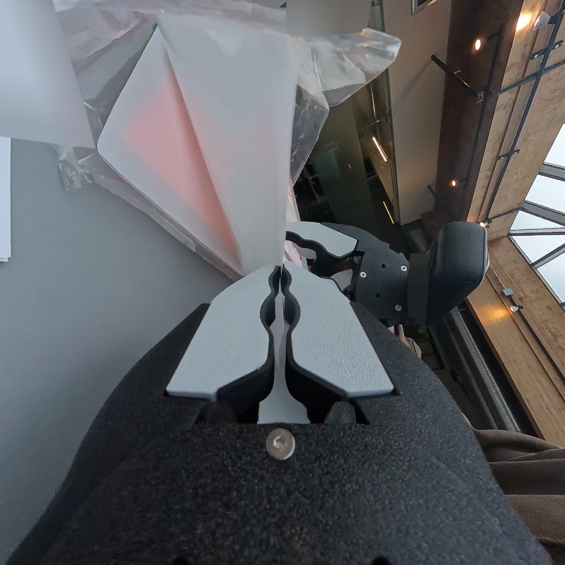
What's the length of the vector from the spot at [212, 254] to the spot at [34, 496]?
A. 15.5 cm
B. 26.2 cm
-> A
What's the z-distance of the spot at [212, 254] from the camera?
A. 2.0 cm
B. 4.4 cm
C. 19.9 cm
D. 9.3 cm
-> C
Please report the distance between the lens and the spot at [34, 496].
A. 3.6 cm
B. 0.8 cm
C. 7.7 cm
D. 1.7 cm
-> C
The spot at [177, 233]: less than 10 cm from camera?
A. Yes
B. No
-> B
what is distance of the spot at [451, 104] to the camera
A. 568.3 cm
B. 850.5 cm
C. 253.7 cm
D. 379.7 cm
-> D
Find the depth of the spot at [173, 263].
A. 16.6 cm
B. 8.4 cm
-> A
